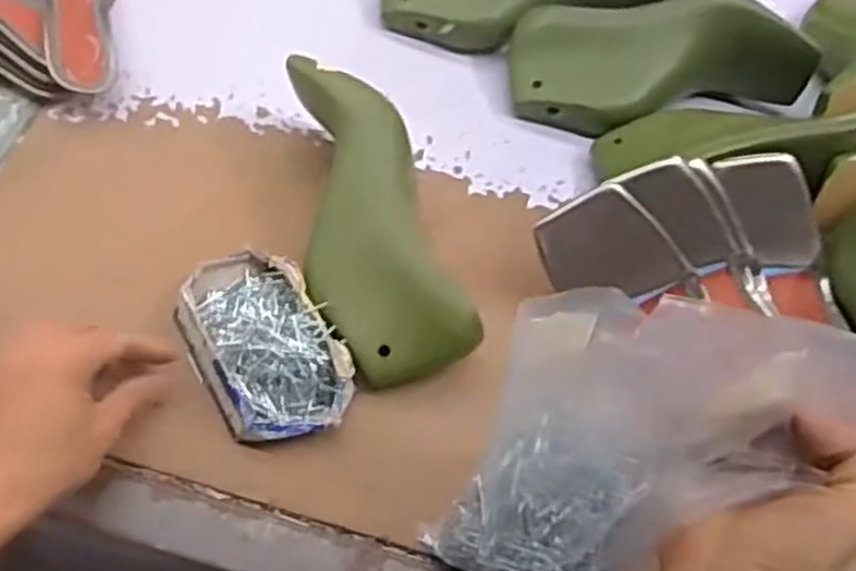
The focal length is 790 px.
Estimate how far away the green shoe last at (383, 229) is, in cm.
52.2
